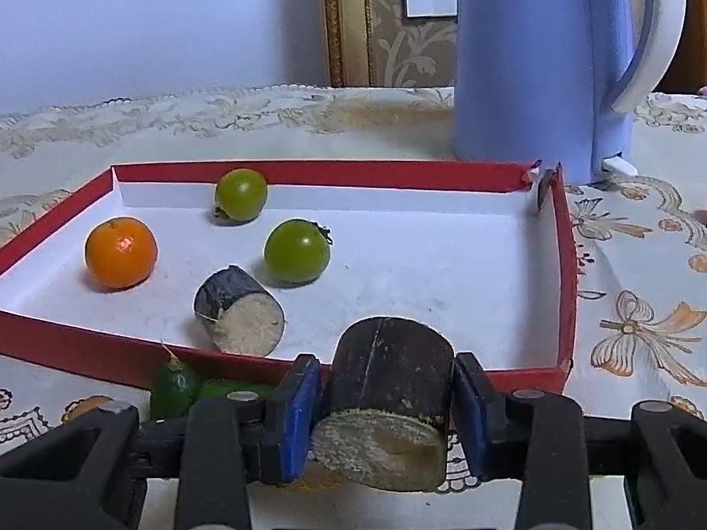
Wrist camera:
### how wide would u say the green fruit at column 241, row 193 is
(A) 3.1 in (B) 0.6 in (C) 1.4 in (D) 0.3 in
C

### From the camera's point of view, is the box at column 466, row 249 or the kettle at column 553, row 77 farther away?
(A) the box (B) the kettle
B

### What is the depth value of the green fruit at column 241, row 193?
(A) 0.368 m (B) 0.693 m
A

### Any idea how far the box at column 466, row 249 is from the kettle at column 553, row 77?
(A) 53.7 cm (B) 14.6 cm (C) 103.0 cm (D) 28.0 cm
B

